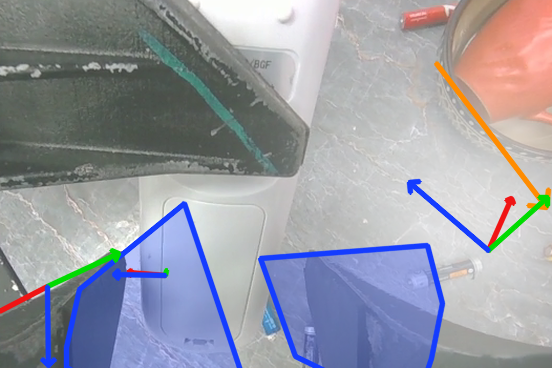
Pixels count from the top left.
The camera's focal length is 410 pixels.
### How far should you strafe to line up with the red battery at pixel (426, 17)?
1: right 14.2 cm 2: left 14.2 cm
1

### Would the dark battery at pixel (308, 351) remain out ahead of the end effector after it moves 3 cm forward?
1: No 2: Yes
1

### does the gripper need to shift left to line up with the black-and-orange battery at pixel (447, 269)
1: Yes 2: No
2

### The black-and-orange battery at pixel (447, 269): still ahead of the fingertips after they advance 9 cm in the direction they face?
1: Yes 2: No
2

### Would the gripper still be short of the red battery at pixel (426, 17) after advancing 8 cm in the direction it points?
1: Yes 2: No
1

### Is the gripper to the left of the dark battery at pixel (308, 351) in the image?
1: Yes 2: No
1

